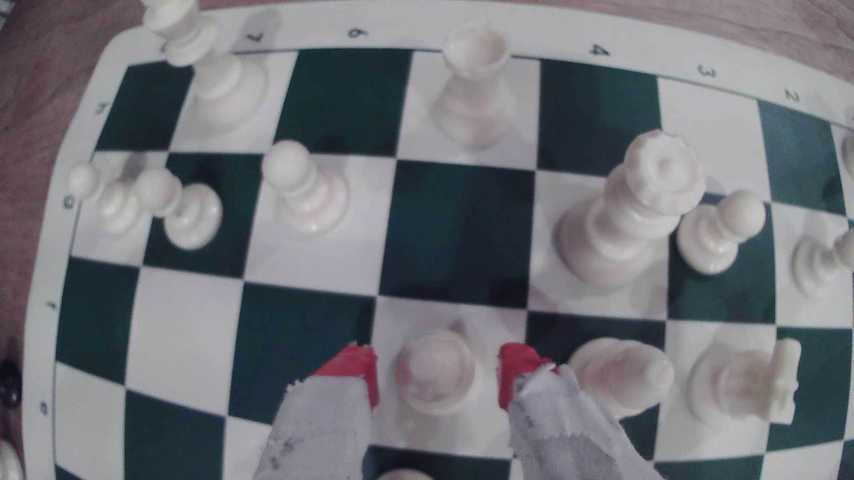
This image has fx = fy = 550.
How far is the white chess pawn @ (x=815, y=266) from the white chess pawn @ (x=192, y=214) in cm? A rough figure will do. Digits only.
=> 18
